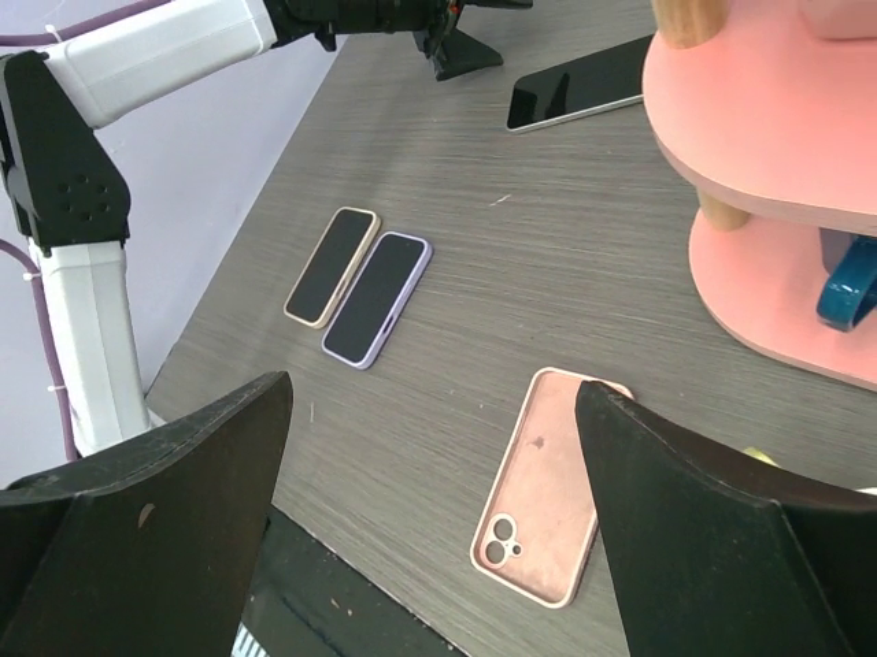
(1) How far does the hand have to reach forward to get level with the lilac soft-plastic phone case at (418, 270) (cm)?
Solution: Approx. 31.9 cm.
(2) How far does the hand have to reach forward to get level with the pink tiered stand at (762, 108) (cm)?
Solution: Approx. 13.0 cm.
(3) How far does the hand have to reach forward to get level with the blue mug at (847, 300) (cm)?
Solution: Approx. 8.1 cm.
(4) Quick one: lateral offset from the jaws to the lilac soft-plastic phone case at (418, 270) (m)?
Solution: 0.021 m to the left.
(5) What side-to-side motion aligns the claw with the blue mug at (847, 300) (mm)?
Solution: 185 mm to the right.
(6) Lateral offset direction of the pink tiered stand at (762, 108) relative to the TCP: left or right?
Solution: Right.
